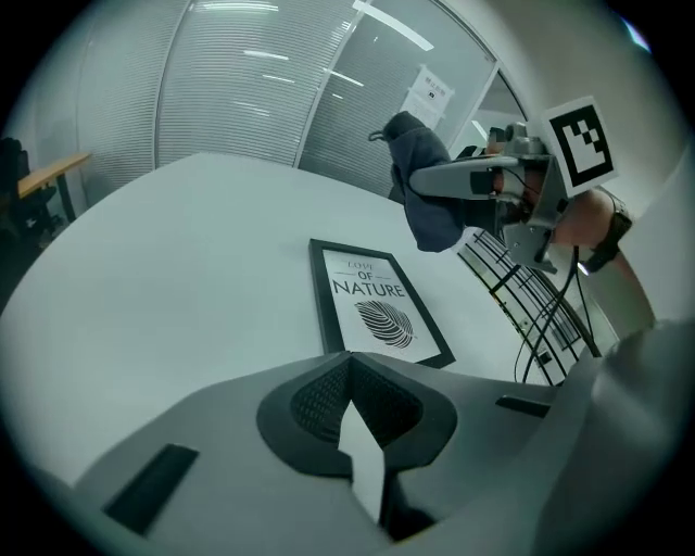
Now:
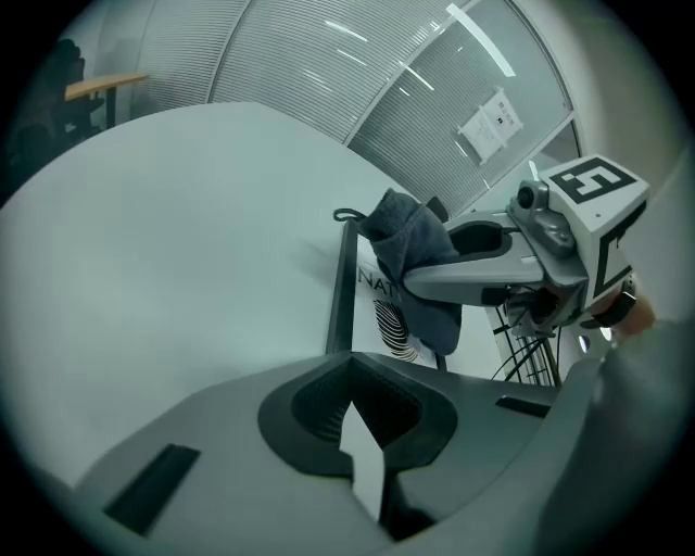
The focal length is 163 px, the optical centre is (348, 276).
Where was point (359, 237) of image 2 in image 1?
[325, 252]
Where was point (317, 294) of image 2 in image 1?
[301, 314]
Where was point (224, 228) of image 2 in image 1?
[203, 283]
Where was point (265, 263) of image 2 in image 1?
[247, 302]
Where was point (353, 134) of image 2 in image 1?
[300, 152]
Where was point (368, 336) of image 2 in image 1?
[358, 336]
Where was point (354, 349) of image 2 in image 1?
[349, 349]
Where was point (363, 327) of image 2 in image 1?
[351, 330]
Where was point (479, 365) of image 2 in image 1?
[482, 328]
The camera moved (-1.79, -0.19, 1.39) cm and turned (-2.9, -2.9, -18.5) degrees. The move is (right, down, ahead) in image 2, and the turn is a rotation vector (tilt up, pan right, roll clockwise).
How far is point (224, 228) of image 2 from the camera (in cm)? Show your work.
In image 1: (203, 283)
Lens distortion: too large to triangulate
Estimated depth ≈ 11.2 cm
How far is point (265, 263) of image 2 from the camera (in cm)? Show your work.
In image 1: (247, 302)
Lens distortion: too large to triangulate
Estimated depth ≈ 12.0 cm
